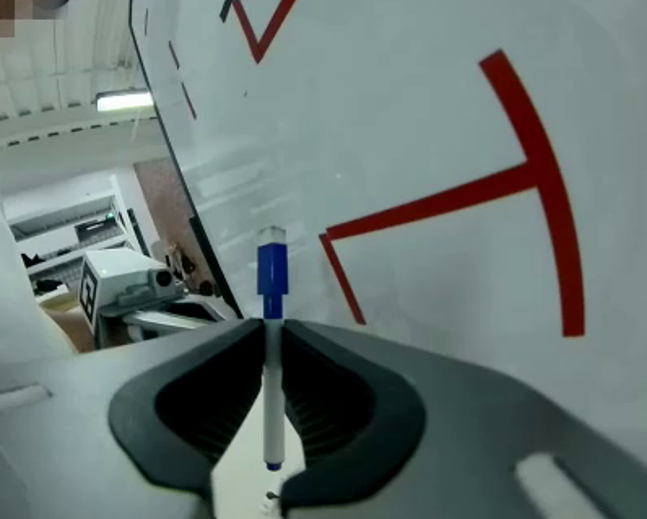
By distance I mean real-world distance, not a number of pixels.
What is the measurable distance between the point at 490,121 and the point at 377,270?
0.107 meters

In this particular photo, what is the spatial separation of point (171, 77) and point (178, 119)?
0.234ft

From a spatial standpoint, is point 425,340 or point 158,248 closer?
point 425,340

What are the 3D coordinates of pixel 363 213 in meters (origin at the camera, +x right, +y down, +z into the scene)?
(0.025, -0.027, 0.149)

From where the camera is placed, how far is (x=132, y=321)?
0.175 metres

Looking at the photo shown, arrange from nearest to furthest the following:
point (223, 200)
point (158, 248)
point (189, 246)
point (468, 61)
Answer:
point (468, 61), point (223, 200), point (189, 246), point (158, 248)

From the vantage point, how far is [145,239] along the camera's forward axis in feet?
14.054

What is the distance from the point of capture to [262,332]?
0.114m

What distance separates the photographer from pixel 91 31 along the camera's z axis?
0.689 meters

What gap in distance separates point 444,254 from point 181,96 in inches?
14.75

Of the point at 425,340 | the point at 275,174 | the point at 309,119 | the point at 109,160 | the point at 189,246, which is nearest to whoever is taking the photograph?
the point at 309,119

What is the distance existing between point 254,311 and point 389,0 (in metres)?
0.426

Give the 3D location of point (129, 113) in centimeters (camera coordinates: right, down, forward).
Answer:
(-181.1, -130.3, 156.1)

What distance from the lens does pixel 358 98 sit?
109 millimetres

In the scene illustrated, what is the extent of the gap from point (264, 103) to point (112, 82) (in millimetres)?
2356

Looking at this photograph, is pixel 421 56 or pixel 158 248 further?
pixel 158 248

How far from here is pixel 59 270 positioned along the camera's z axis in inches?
49.40

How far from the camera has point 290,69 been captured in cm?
12.4

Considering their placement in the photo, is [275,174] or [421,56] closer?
[421,56]

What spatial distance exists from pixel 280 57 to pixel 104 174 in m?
4.312

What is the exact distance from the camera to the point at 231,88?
0.174 metres

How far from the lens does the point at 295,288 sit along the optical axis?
0.862ft

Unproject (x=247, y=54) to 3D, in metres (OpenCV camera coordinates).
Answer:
(-0.053, -0.155, 0.138)
